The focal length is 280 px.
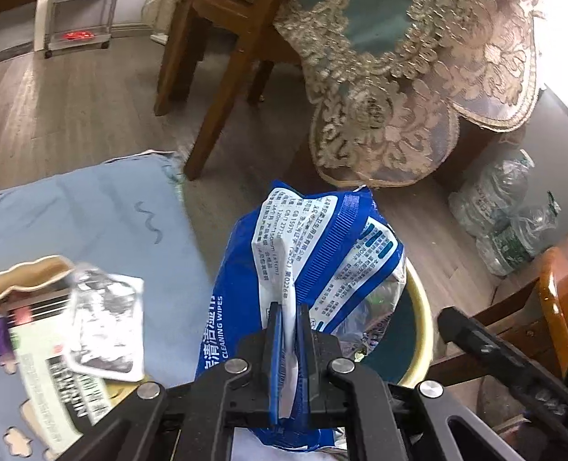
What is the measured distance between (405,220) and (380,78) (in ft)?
2.477

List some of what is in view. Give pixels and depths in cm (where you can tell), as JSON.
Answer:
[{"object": "lace-draped table", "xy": [407, 84]}, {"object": "printed box", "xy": [51, 384]}, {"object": "light blue cloth", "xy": [87, 211], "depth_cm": 24.8}, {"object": "silver foil wrapper", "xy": [106, 324], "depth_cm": 18.0}, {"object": "yellow-rimmed teal waste bin", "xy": [420, 311], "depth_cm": 32.2}, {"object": "wooden chair", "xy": [236, 81], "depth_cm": 47.0}]

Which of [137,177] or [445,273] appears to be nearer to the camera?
[137,177]

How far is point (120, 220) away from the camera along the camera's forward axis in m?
0.258

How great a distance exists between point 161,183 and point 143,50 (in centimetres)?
118.8

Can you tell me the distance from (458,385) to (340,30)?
2.841 feet

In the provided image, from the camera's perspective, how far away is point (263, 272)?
0.116 metres

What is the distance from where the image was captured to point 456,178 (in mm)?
1231

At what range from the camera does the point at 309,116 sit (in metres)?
1.116

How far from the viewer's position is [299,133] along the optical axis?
997mm

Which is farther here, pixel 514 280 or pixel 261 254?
pixel 514 280

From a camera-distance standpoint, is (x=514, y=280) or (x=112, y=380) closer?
(x=112, y=380)

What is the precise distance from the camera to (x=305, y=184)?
0.425 meters

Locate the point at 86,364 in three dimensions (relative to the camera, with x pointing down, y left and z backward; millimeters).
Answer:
(97, 148, -152)

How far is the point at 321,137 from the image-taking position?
0.369 meters

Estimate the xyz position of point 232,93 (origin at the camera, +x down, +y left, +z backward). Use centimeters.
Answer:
(-26.9, 10.2, -49.6)

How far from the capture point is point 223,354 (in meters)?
0.125

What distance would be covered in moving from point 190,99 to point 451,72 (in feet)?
2.887
